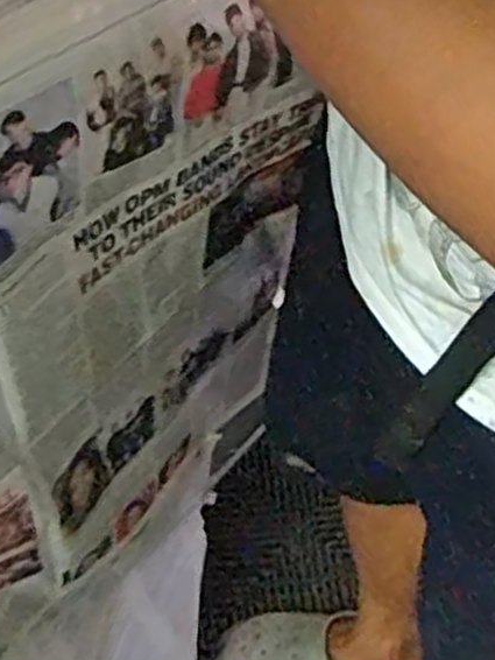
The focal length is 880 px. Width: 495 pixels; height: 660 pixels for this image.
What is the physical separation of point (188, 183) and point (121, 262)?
0.07m

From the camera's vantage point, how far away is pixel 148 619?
951mm

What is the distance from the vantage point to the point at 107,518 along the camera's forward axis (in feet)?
2.43

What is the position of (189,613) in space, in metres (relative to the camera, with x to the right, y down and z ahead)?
(-0.067, 0.326, 1.021)

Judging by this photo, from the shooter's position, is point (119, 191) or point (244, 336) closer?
point (119, 191)

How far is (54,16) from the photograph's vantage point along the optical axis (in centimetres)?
40.8

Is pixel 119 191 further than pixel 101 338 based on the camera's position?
No

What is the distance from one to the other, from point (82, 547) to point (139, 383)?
152mm

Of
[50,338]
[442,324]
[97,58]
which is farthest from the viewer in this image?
[50,338]

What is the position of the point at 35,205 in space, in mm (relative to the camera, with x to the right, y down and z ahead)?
(-114, -67, 466)

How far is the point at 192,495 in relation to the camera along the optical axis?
94.9 cm

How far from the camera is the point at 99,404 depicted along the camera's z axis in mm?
639

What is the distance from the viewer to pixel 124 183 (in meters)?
0.52

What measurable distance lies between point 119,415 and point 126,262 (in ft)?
0.50

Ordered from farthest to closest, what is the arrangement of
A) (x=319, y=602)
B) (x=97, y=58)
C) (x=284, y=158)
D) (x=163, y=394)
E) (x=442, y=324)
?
(x=319, y=602), (x=163, y=394), (x=284, y=158), (x=442, y=324), (x=97, y=58)

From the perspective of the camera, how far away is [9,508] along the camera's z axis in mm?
579

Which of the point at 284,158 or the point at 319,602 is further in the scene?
the point at 319,602

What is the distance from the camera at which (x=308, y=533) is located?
4.032 ft

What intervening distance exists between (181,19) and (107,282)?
174 mm

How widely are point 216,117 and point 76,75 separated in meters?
0.13

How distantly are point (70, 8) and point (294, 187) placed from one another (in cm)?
31.3

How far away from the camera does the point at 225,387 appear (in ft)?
2.82

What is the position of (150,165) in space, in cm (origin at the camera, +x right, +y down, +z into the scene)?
(-5.8, -10.0, 52.6)
